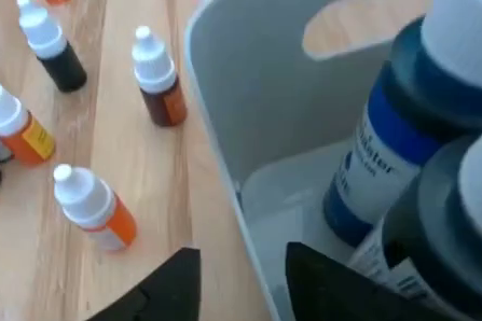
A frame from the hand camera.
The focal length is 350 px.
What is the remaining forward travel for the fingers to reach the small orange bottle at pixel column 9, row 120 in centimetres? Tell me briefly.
Approximately 5.5 cm.
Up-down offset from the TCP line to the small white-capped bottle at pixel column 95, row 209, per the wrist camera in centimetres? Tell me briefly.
Should be 0.9 cm up.
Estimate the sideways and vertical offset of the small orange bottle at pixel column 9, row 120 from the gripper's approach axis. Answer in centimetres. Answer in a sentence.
Move the gripper 9.8 cm to the left and 3.4 cm up.
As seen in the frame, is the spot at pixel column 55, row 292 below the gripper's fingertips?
Yes.
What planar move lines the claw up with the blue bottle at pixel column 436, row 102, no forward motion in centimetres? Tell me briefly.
You'd go 3.4 cm to the right and 4.9 cm up.
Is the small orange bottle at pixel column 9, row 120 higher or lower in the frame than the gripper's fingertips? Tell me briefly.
The small orange bottle at pixel column 9, row 120 is higher in the frame.
